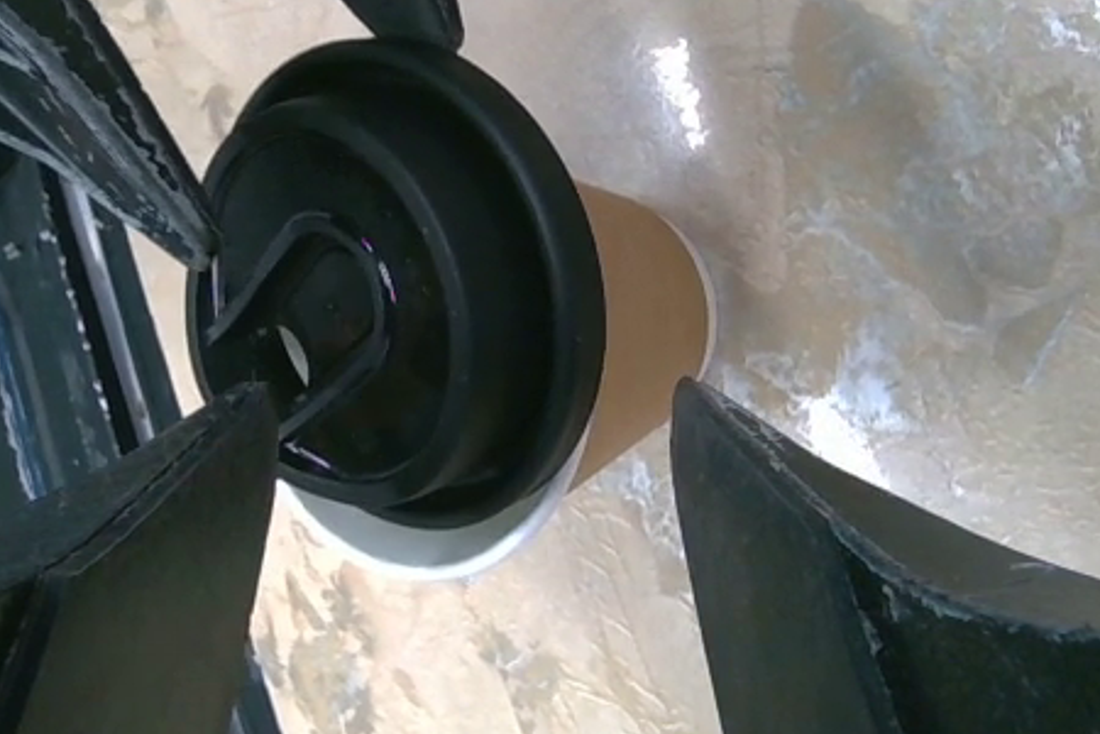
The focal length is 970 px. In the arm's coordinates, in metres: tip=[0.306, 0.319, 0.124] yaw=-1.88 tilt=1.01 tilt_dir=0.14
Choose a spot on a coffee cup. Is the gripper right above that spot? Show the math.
Coffee cup: pixel (644, 309)
Spot straight below the gripper: (469, 402)
Gap right in the image: about 0.005 m
Gap up in the image: about 0.013 m
Image right, in the arm's axes = (cos(yaw), sin(yaw)) = (cos(-1.88), sin(-1.88)) = (-0.304, -0.953)
Image up, in the arm's axes = (-sin(yaw), cos(yaw)) = (0.953, -0.304)
Move = gap right * image right + gap up * image up = 0.005 * (-0.304, -0.953) + 0.013 * (0.953, -0.304) = (0.011, -0.009) m
New position = tip + move = (0.306, 0.319) + (0.011, -0.009) = (0.317, 0.310) m
Distance to move = sqrt(0.011^2 + (-0.009)^2) = 0.014 m
Lined up (within 0.02 m)? 0.014 < 0.02, so yes
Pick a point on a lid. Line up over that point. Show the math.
Lid: pixel (411, 285)
Spot straight below the gripper: (469, 402)
Gap right in the image: about -0.007 m
Gap up in the image: about 0.018 m
Image right, in the arm's axes = (cos(yaw), sin(yaw)) = (cos(-1.88), sin(-1.88)) = (-0.304, -0.953)
Image up, in the arm's axes = (-sin(yaw), cos(yaw)) = (0.953, -0.304)
Move = gap right * image right + gap up * image up = -0.007 * (-0.304, -0.953) + 0.018 * (0.953, -0.304) = (0.019, 0.001) m
New position = tip + move = (0.306, 0.319) + (0.019, 0.001) = (0.325, 0.320) m
Distance to move = sqrt(0.019^2 + 0.001^2) = 0.019 m
Lined up to begin with (within 0.02 m)? 0.019 < 0.02, so yes
